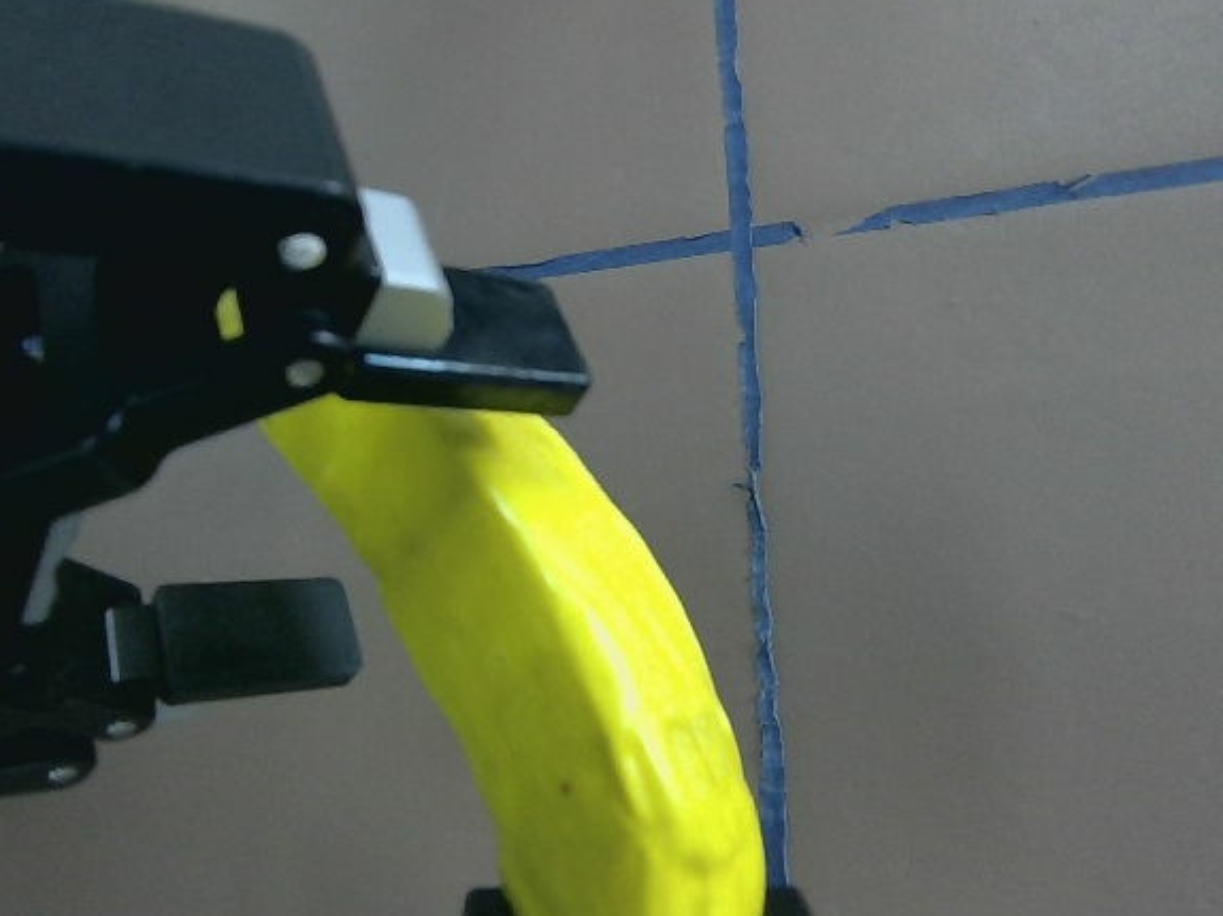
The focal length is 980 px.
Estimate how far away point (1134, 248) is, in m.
0.373
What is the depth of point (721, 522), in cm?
39.4
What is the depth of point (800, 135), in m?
0.432
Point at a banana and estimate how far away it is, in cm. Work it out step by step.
Location: (542, 633)
Edge pixels: (441, 711), (673, 590)
Apparent span = √((673 − 441)² + (711 − 590)²) = 262 px
True span ≈ 3.7 cm
Distance from the camera = focal length × true span / apparent span = 980 × 3.7 / 262 = 13.8 cm
